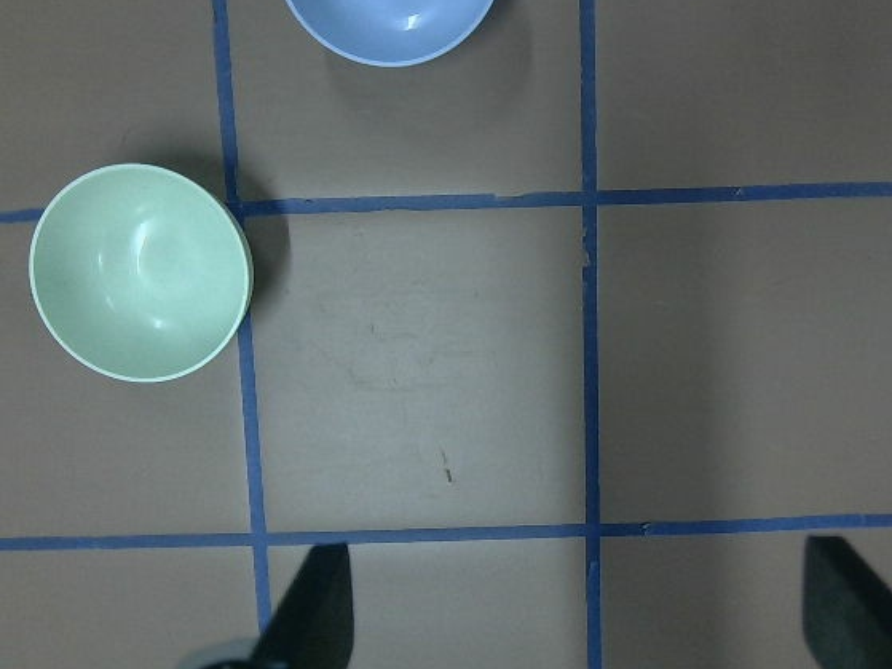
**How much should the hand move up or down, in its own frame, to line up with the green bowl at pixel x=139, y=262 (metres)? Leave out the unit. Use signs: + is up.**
0.037

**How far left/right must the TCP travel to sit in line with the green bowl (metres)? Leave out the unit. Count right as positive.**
-0.271

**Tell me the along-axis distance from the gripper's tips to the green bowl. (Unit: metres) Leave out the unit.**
0.349

